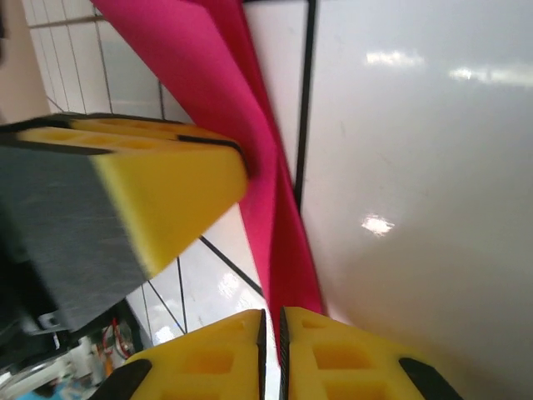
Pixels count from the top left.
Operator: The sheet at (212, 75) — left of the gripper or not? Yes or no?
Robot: Yes.
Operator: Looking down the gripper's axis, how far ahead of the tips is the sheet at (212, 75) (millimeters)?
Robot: Approximately 43 mm.
